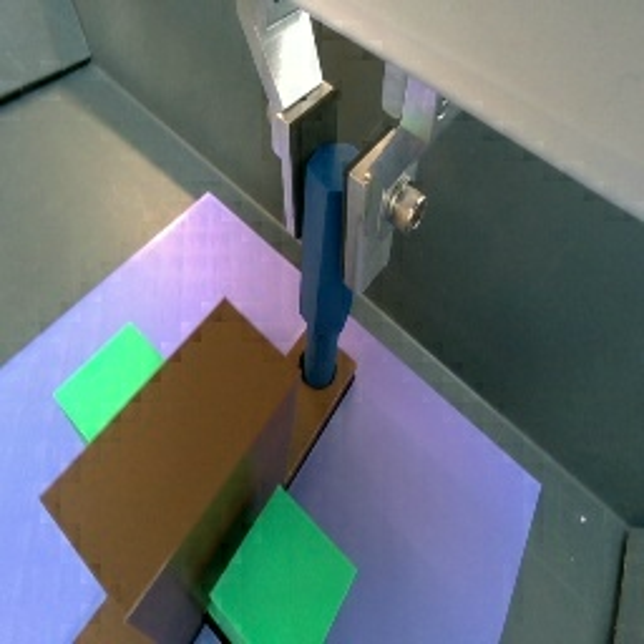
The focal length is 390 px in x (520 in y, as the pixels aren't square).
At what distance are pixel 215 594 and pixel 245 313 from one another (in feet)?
0.418

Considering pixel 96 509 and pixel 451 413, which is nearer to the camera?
pixel 96 509

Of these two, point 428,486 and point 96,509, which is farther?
point 428,486

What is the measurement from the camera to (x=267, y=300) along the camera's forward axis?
22.3 centimetres

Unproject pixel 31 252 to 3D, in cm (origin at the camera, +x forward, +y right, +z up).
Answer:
(27.8, -20.3, 3.7)

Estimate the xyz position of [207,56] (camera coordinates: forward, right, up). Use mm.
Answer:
(312, -86, 159)

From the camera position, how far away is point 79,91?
0.368 metres

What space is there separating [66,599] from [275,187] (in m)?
0.244

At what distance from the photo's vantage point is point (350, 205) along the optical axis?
120mm

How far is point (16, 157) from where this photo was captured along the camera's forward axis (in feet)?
1.045

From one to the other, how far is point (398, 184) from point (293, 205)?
1.66 inches

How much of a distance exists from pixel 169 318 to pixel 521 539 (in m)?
0.192

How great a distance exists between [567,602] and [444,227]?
182mm

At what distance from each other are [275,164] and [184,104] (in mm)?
101

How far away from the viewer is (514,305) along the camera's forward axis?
0.249m

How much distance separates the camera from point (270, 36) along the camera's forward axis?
0.388 ft

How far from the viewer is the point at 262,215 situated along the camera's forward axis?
330 millimetres

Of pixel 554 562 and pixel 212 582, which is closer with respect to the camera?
pixel 212 582

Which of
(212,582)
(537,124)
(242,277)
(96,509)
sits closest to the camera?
(537,124)

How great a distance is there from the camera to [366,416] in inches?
7.83

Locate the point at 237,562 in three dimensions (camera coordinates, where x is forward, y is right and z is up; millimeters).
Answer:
(110, -22, -51)

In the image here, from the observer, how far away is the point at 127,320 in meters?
0.204

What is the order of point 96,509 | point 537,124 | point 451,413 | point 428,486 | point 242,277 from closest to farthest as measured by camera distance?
point 537,124, point 96,509, point 428,486, point 451,413, point 242,277
